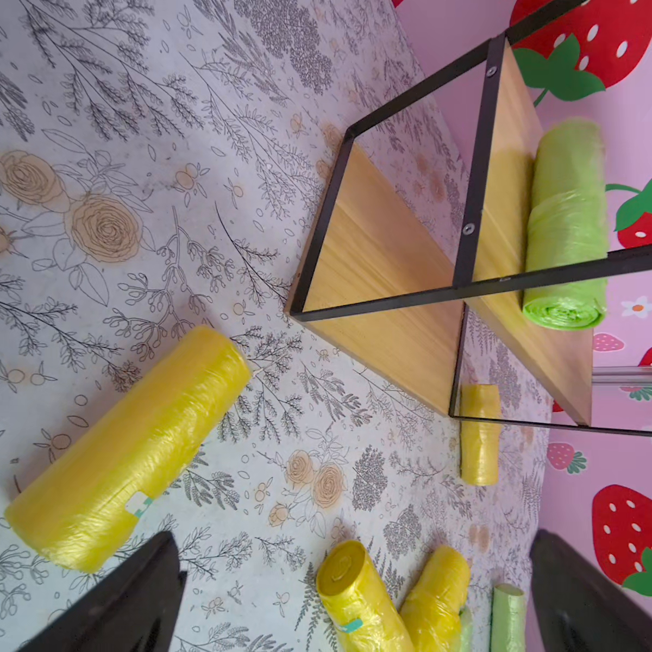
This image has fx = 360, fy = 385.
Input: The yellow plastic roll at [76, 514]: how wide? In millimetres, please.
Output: around 50 mm
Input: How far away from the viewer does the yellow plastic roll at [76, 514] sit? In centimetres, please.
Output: around 17.6 cm
